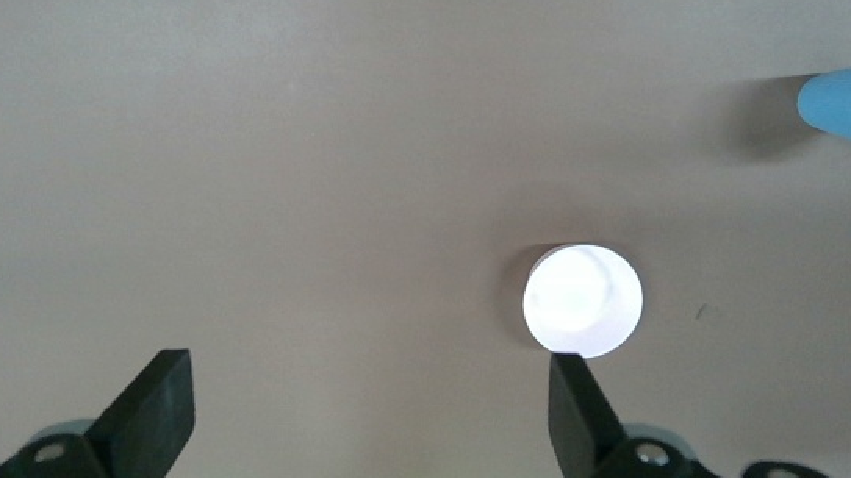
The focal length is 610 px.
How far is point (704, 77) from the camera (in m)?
0.609
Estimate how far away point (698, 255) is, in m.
0.634
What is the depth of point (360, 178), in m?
0.631
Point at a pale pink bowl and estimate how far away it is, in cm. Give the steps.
Location: (582, 300)
Opposite edges: (524, 289), (642, 311)
Size in the image = sqrt((642 - 524)^2 + (311 - 289)^2) = 120 px
True size ≈ 12.3 cm
Distance = focal length * true size / size in the image = 610 * 12.3 / 120 = 62.5 cm
